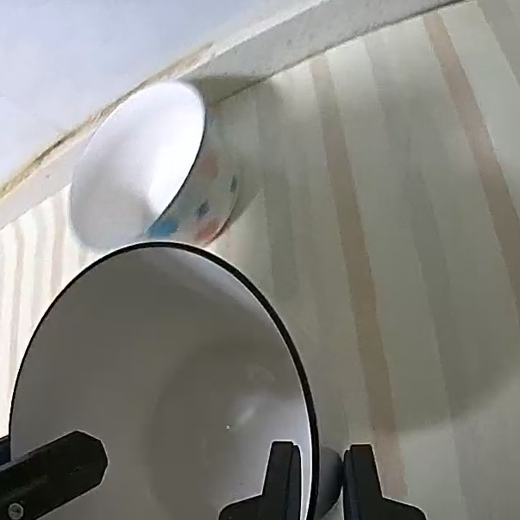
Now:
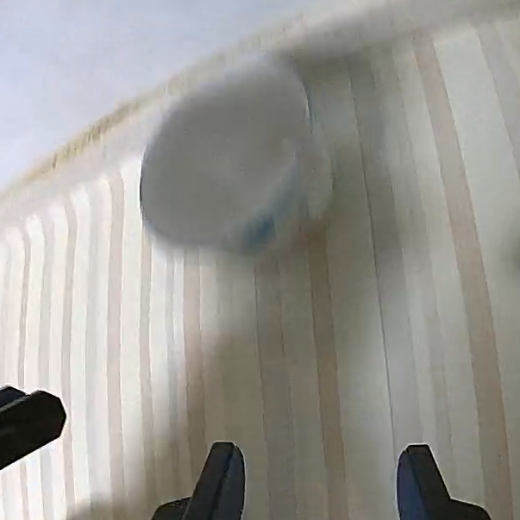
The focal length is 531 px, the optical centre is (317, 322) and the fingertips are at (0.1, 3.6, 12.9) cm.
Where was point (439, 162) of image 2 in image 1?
[328, 163]
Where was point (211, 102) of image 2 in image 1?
[133, 126]
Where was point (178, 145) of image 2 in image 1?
[105, 167]
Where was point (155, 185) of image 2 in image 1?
[85, 204]
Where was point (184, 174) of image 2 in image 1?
[109, 193]
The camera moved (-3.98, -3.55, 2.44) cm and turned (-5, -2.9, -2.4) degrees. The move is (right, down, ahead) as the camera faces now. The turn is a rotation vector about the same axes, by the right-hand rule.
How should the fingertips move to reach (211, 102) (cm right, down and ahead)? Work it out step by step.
In image 1: (133, 126)
Lens distortion: too large to triangulate
Estimated depth ≈ 28.1 cm
Right of the camera ≈ -6.1 cm
Down from the camera ≈ -12.6 cm
Offset = (right, down, depth) - fingertips = (-6.1, -12.6, 28.1) - (0.1, 3.6, 12.9) = (-6.2, -16.2, 15.2) cm
Between the fingers? no
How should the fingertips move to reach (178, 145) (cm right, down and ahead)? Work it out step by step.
In image 1: (105, 167)
Lens distortion: too large to triangulate
Estimated depth ≈ 28.9 cm
Right of the camera ≈ -8.1 cm
Down from the camera ≈ -10.3 cm
Offset = (right, down, depth) - fingertips = (-8.1, -10.3, 28.9) - (0.1, 3.6, 12.9) = (-8.2, -13.9, 16.0) cm
Between the fingers? no
